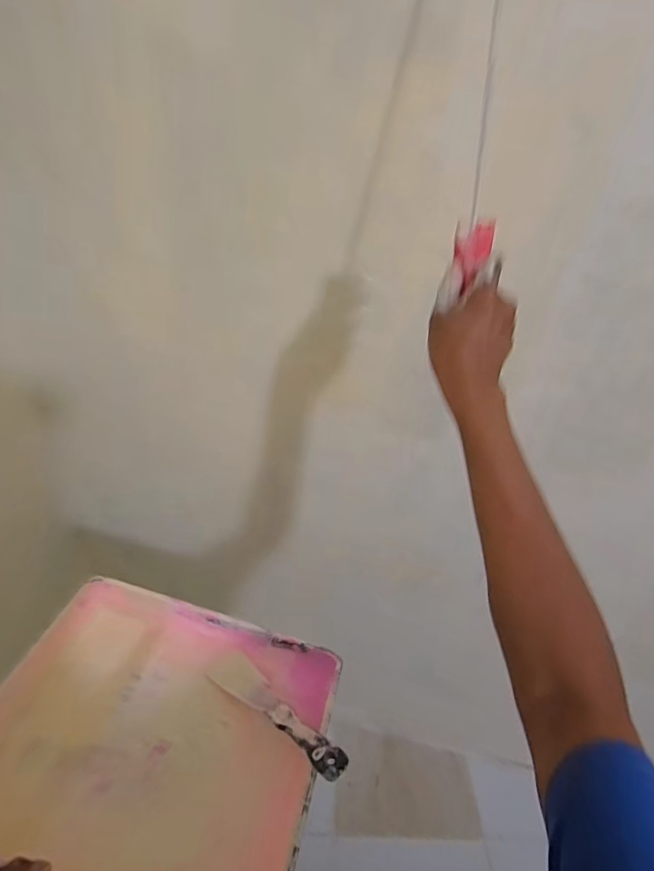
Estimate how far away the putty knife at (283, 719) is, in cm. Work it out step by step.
Opposite edges: (218, 662), (344, 770)
True size across the line of sight ≈ 18.9 cm
Size in the image = √((344 − 218)² + (770 − 662)²) = 166 px
Focal length ≈ 460 px
Depth = focal length × true size / size in the image = 460 × 18.9 / 166 = 52.4 cm
